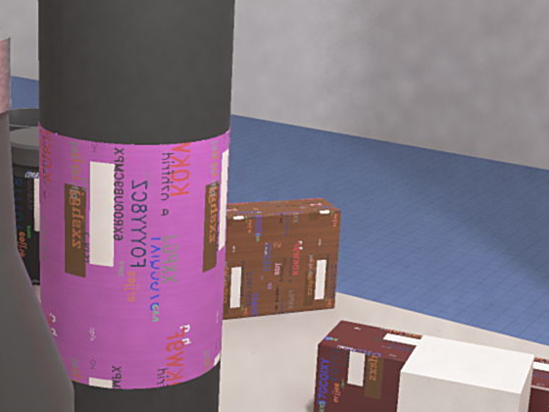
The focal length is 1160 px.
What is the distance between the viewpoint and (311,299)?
744 mm

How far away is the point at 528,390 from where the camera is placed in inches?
20.62

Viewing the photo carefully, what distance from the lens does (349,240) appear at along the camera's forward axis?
2910mm

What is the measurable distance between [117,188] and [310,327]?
24.7 centimetres

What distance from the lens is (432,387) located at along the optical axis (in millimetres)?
498

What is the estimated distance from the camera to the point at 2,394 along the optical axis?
0.280 metres

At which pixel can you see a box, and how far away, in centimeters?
(280, 257), 72.7 centimeters

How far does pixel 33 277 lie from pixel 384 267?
201.4 cm

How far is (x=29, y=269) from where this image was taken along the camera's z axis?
2.490 feet

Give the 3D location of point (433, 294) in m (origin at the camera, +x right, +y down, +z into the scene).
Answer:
(0.354, 0.197, 2.566)

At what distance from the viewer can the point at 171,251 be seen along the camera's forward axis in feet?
1.707

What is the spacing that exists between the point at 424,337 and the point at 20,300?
0.939ft

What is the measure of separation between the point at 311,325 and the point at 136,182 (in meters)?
0.248

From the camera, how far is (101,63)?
0.492 metres

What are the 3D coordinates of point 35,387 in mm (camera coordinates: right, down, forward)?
(-59, 45, 287)
